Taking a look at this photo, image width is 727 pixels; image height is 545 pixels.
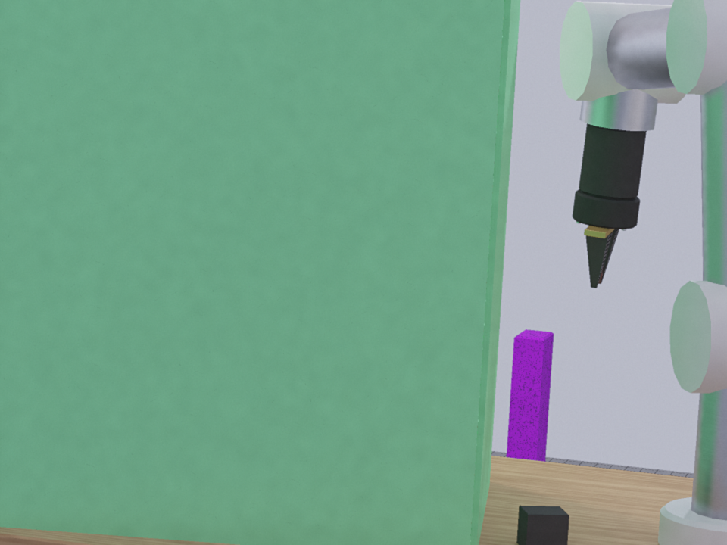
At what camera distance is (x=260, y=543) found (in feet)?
8.069

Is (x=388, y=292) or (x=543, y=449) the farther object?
(x=543, y=449)

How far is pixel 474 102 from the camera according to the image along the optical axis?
239.3 cm

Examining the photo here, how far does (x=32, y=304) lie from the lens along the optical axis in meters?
2.447

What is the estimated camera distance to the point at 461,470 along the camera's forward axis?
243.7 centimetres

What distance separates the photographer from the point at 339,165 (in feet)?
7.905

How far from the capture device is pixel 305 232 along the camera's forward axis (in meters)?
2.420

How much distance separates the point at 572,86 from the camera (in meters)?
2.820

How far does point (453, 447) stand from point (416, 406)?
46 mm

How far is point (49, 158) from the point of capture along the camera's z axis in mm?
2429

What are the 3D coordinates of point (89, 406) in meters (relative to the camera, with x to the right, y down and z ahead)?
(-0.230, 0.113, 2.455)

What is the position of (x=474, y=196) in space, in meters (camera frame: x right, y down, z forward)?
(0.091, -0.063, 2.404)

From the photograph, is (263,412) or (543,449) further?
(543,449)

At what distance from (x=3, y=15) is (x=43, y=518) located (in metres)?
0.424

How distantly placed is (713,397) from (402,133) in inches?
14.10

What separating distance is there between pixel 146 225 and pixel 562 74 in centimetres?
58.4

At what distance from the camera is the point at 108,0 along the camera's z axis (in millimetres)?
2406

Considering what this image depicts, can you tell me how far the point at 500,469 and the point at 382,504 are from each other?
0.394 m

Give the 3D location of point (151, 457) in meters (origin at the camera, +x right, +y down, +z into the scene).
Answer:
(-0.178, 0.155, 2.457)

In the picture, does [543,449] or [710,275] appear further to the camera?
[543,449]

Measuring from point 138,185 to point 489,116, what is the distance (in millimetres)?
296
